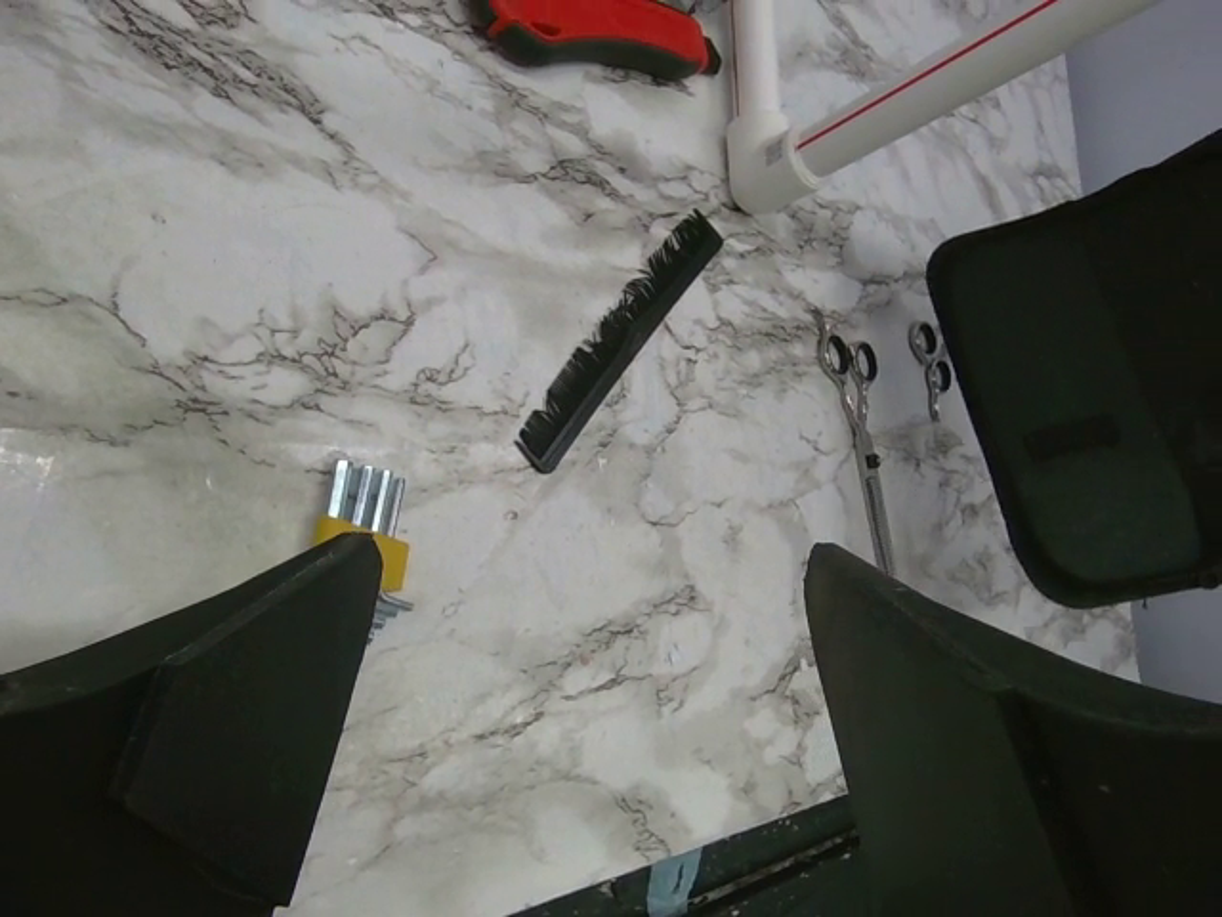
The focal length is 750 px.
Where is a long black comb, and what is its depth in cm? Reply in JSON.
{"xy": [600, 362], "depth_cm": 33.3}
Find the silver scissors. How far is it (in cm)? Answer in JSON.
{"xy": [850, 363], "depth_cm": 45.5}
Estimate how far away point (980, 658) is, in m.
0.088
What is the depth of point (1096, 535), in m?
0.367
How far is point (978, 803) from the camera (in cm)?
7.8
